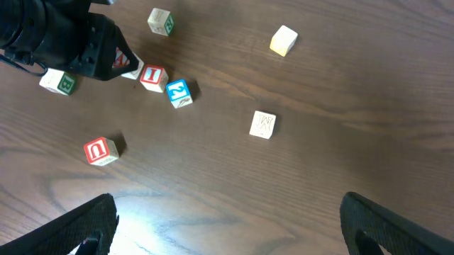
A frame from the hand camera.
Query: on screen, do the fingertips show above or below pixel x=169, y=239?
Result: above
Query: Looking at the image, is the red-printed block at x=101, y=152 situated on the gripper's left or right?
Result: left
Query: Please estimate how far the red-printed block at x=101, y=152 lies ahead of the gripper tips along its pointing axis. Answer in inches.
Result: 8.0 inches
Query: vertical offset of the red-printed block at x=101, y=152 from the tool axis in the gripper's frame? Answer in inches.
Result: 3.7 inches down
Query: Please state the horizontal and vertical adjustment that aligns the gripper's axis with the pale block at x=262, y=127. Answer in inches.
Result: 2.0 inches to the right, 2.5 inches down
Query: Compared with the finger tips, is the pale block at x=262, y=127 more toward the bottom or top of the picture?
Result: top
